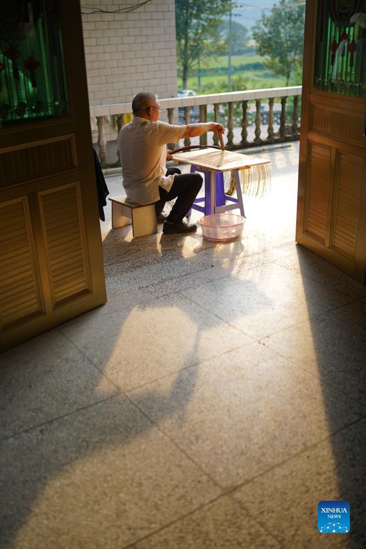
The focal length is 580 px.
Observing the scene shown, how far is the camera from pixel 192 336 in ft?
11.5

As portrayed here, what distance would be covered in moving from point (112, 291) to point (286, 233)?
6.03 ft

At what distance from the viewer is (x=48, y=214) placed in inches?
135

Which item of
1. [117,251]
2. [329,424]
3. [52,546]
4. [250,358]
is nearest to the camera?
[52,546]

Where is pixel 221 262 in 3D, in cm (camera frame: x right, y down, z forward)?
(30, -9, 459)

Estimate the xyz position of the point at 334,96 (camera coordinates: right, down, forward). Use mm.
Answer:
(1080, -1265, 4121)

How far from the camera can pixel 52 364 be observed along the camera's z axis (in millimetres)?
3266

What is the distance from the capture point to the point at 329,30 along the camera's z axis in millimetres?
4074

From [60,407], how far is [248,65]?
116ft

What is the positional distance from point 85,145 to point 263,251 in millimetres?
1867

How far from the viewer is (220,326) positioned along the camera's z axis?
361cm

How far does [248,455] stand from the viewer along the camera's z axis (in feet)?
8.23

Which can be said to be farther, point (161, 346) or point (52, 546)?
point (161, 346)

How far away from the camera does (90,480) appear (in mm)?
2395

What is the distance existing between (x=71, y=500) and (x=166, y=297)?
192 centimetres

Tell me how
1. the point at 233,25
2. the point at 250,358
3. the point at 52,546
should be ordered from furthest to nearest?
the point at 233,25 → the point at 250,358 → the point at 52,546

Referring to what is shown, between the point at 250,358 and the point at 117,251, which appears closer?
the point at 250,358

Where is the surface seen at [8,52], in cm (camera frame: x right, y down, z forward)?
(-92, -117, 304)

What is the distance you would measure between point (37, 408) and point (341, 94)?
2909 mm

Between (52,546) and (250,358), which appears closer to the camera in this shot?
(52,546)

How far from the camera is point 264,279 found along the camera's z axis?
168 inches

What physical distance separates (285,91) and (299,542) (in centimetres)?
796

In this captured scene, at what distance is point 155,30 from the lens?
34.0 feet
